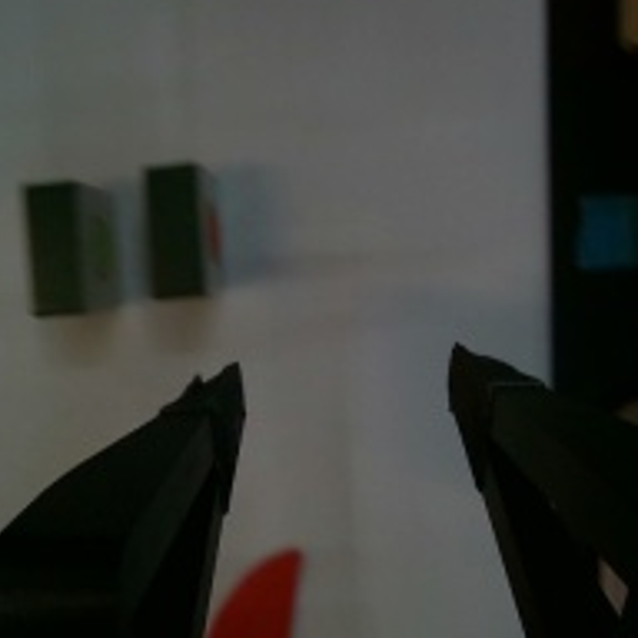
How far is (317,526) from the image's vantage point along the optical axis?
23.1 centimetres

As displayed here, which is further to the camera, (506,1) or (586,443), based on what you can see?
(506,1)

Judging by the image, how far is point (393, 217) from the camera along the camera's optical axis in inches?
8.87

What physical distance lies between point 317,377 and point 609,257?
13.5 centimetres

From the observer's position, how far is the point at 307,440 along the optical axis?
0.230 m

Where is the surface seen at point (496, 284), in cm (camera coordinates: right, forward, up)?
(7.8, 22.7, 1.1)

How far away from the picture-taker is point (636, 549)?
2.81 inches

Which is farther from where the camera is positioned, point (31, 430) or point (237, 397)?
point (31, 430)

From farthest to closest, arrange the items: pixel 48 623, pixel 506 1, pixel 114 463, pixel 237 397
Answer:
pixel 506 1, pixel 237 397, pixel 114 463, pixel 48 623

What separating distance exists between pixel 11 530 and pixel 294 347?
0.514 ft

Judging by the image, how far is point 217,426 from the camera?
0.120 meters

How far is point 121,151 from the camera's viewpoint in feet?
0.733

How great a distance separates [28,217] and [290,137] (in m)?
0.105

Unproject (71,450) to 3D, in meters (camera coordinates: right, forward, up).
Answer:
(-0.110, 0.229, -0.044)

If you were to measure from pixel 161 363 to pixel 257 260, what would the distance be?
0.054 metres

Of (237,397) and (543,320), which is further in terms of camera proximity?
(543,320)

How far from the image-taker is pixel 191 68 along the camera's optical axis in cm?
22.2

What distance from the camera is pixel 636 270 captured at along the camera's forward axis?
22.7cm

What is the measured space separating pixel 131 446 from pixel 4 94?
0.183 meters

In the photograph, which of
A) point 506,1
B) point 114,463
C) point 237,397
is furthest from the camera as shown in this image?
point 506,1

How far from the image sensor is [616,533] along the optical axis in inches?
2.97

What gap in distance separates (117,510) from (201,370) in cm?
15.0

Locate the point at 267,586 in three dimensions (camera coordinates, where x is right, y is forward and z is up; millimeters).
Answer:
(-23, 233, -90)
